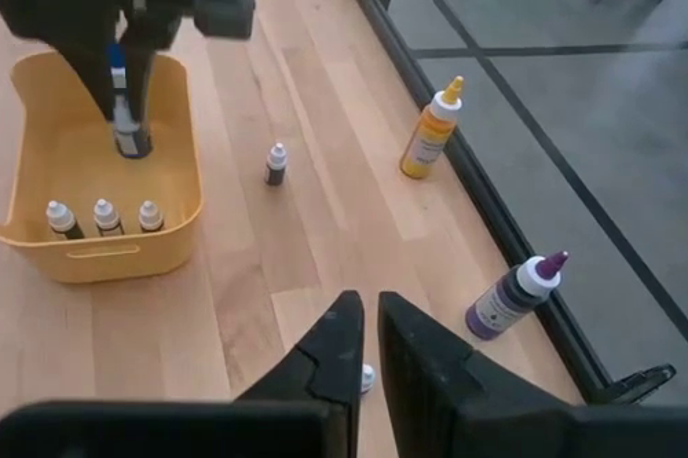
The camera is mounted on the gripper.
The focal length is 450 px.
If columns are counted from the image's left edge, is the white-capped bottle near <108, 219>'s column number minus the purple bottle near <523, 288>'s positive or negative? Negative
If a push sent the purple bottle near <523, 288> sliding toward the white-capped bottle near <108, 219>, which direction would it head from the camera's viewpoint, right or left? Left
